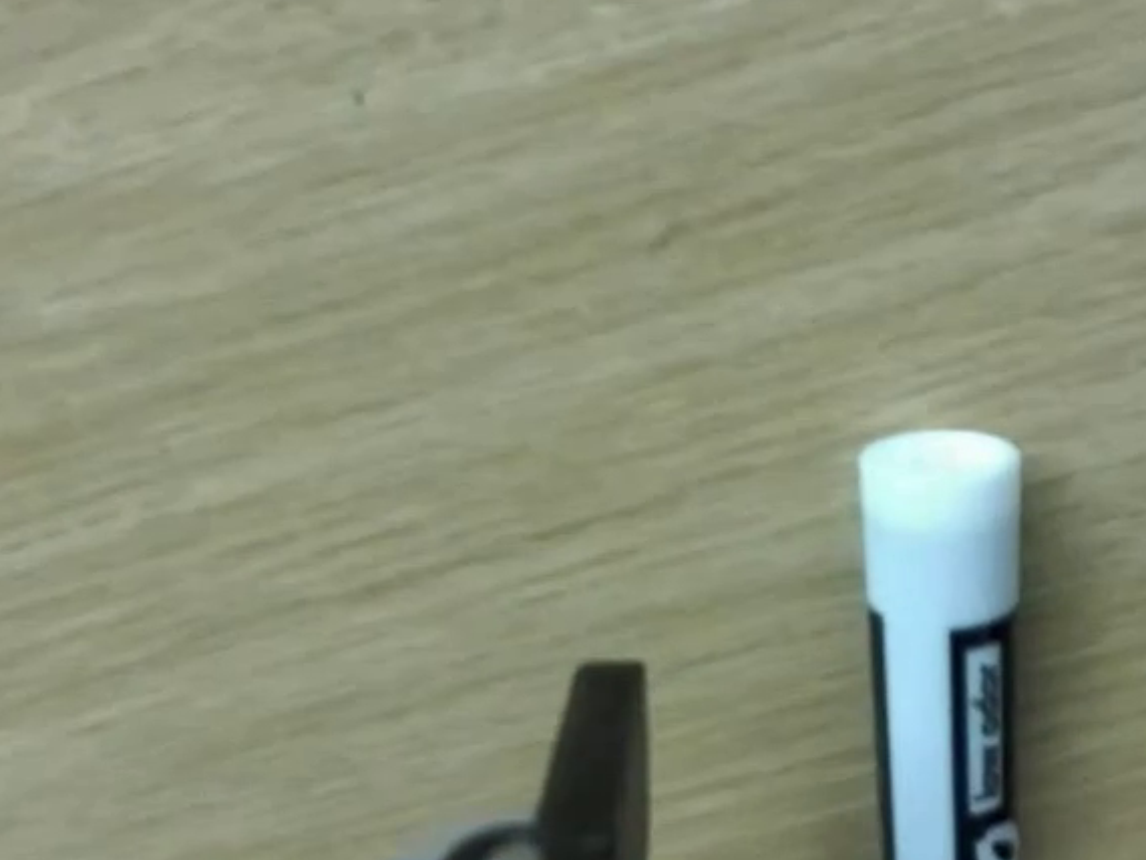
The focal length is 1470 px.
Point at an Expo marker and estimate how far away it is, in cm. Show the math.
Position in the image: (941, 732)
Endpoints: (879, 743), (1010, 743)
Apparent size = 1010 − 879 = 131 px
Physical size ≈ 1.5 cm
Distance = focal length × physical size / apparent size = 1470 × 1.5 / 131 = 16.8 cm
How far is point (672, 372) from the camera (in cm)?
17.5
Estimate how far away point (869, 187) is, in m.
0.169
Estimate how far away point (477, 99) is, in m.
0.164
